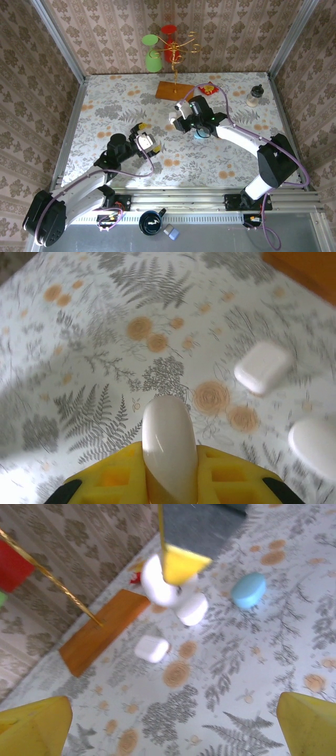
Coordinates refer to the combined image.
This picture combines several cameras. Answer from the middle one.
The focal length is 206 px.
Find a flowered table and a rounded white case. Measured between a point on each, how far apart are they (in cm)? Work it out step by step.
Flowered table: pixel (79, 357), depth ≈ 31.3 cm
Rounded white case: pixel (167, 435), depth ≈ 7.4 cm
Offset across the image ≈ 14.7 cm
Depth offset = 31.3 - 7.4 = 23.9 cm
Distance = sqrt(offset across the image^2 + depth offset^2) = sqrt(14.7^2 + 23.9^2) = 28.1 cm
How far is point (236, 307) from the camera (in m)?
0.270
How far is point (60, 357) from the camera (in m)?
0.323
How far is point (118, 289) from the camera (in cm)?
34.2
